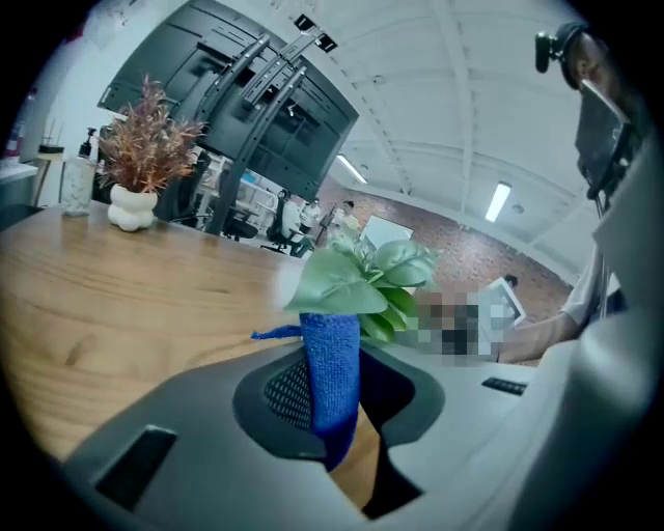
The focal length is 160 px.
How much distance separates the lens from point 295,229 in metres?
2.33

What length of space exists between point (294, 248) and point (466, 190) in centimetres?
323.5

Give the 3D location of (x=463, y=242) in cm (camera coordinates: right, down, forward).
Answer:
(276.8, -45.7, 278.6)

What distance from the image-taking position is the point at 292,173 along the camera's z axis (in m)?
0.70

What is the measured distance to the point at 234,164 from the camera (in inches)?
18.15

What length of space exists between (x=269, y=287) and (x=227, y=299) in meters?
0.10

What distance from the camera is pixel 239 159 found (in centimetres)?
45.7

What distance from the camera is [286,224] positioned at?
7.380 feet

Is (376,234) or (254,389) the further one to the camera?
(376,234)

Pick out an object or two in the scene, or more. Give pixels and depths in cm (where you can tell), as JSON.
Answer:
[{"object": "blue cloth", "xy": [332, 379], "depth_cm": 7.3}, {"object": "leaves", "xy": [363, 275]}]

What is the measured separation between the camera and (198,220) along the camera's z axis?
1.53 metres

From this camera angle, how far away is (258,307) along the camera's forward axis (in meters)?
0.24

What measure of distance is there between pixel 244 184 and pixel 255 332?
3330mm

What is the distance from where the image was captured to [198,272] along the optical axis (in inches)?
9.05

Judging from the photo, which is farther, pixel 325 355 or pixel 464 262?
pixel 464 262

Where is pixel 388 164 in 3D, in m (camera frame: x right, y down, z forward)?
(1.147, -2.087, 2.877)

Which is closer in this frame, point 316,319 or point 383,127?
point 316,319

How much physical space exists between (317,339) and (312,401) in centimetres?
4.5
